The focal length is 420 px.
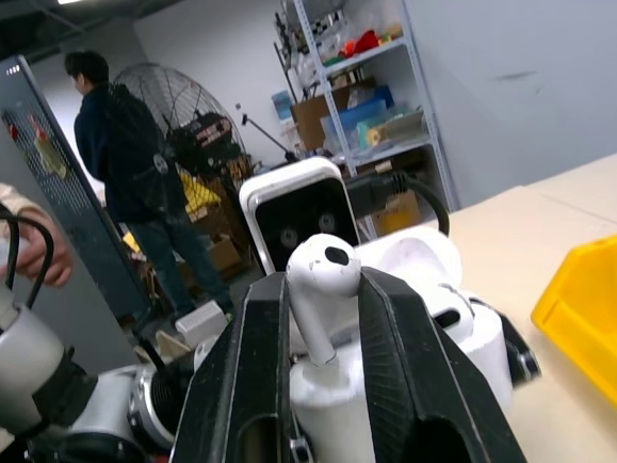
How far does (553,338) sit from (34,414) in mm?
347

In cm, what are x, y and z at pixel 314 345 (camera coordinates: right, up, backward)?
(0.2, -2.9, -10.7)

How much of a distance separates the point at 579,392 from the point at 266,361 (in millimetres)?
300

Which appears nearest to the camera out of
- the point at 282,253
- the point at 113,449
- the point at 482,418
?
the point at 482,418

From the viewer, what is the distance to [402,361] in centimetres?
6.6

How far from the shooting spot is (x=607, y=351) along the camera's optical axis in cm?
25.0

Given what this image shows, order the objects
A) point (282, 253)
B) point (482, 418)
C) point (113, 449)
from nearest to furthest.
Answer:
point (482, 418)
point (282, 253)
point (113, 449)

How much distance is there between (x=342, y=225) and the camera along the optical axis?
180 mm

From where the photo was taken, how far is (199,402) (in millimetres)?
60

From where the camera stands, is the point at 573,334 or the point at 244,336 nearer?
the point at 244,336

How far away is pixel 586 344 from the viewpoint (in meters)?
0.270

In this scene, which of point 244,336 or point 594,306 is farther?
point 594,306

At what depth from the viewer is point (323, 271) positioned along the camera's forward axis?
0.094 metres

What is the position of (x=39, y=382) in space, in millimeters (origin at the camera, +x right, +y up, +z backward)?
(-163, -92, -246)

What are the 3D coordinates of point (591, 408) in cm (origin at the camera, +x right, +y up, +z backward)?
(17.8, -11.1, -26.8)

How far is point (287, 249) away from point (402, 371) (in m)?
0.117

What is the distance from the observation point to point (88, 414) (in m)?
0.265

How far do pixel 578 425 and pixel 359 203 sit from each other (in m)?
0.210

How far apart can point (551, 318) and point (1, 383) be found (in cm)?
36.4

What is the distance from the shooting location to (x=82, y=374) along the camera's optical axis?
281 mm

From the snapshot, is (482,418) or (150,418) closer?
(482,418)

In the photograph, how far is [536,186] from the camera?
69.1 cm

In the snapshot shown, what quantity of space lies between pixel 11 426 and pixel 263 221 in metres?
0.213
